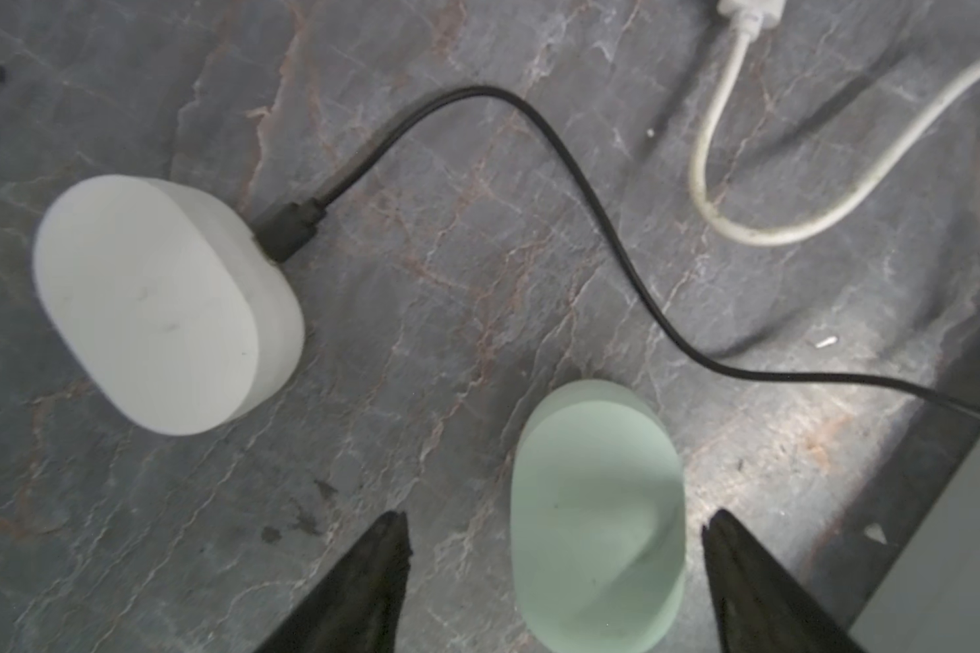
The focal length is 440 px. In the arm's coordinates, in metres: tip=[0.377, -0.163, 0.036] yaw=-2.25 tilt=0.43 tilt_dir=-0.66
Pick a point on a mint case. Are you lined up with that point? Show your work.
Mint case: at (600, 566)
Going straight down, the gripper lands at: (554, 514)
Offset right in the image ≈ 0.010 m
Offset up in the image ≈ -0.011 m
Image right, in the arm's axes = (cos(yaw), sin(yaw)) = (cos(-2.25), sin(-2.25)) = (-0.628, -0.778)
Image up, in the arm's axes = (-sin(yaw), cos(yaw)) = (0.778, -0.628)
Move = offset right · image right + offset up · image up = 0.010 · (-0.628, -0.778) + (-0.011) · (0.778, -0.628) = (-0.015, -0.001) m
New position = tip + move = (0.377, -0.163) + (-0.015, -0.001) = (0.362, -0.164) m
Distance to move = √((-0.015)² + (-0.001)²) = 0.015 m
Lined up (within 0.02 m)? 0.015 < 0.02, so yes
